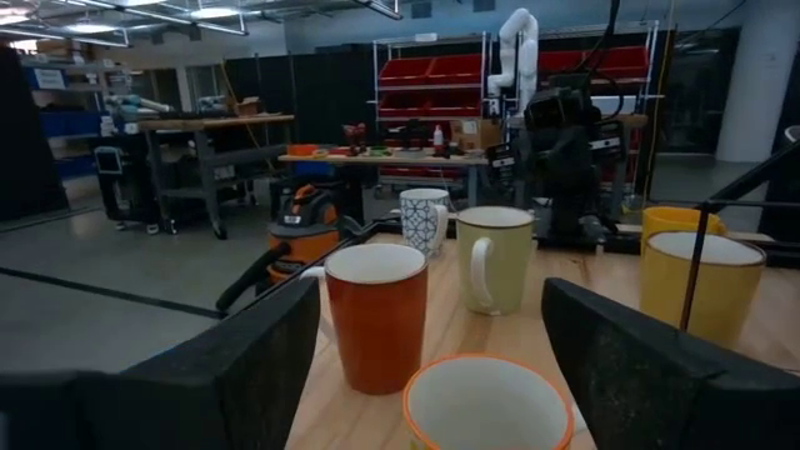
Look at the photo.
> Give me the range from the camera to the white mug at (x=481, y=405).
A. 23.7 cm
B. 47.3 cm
A
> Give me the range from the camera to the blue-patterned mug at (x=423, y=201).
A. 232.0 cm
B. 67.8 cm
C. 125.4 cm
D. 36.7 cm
B
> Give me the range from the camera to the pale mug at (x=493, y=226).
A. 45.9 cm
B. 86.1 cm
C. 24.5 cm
A
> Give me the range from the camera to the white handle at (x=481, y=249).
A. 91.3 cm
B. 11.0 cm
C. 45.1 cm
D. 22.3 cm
C
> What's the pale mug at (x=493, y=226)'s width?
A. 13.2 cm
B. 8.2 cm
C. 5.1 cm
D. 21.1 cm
B
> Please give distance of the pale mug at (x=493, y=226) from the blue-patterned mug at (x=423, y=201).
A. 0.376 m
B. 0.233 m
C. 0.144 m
B
